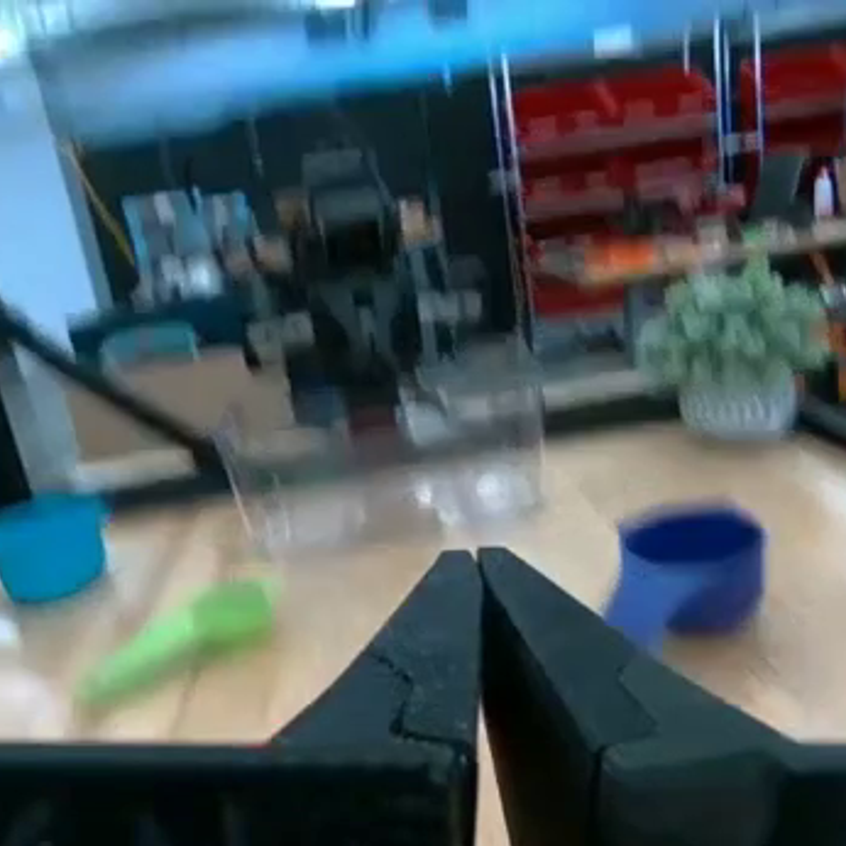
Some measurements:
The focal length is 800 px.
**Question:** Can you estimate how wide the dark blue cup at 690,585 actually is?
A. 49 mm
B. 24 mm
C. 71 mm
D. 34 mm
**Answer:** C

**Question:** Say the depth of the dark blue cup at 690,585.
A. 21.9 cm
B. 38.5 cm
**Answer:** B

